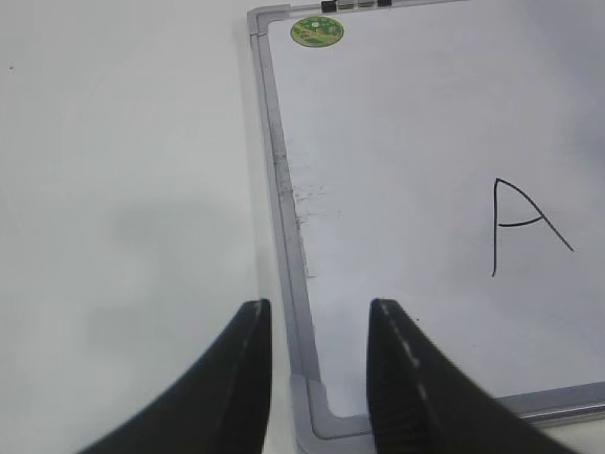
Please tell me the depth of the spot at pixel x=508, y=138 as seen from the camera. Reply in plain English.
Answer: The camera sees the spot at pixel x=508, y=138 at a depth of 0.420 metres.
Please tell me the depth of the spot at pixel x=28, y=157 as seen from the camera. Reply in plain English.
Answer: The camera sees the spot at pixel x=28, y=157 at a depth of 0.435 metres.
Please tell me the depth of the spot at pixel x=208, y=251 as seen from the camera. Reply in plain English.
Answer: The camera sees the spot at pixel x=208, y=251 at a depth of 0.372 metres.
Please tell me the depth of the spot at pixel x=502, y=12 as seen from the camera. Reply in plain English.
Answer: The camera sees the spot at pixel x=502, y=12 at a depth of 0.527 metres.
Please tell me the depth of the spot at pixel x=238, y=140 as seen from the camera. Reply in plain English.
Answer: The camera sees the spot at pixel x=238, y=140 at a depth of 0.438 metres.
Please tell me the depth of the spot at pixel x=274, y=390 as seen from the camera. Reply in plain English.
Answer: The camera sees the spot at pixel x=274, y=390 at a depth of 0.313 metres.
